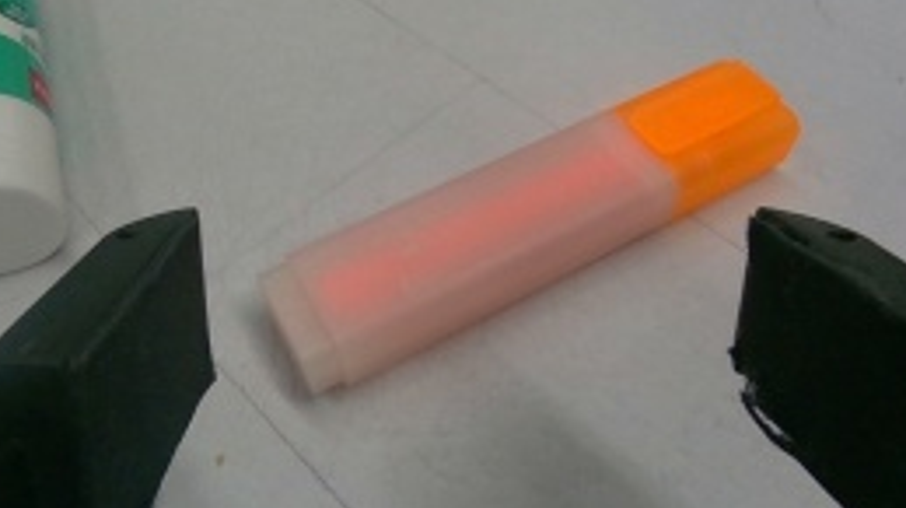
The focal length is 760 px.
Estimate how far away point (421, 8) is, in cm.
20.5
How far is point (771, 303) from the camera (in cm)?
8.9
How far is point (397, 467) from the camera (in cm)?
13.1
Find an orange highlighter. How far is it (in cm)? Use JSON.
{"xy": [383, 289], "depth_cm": 13.5}
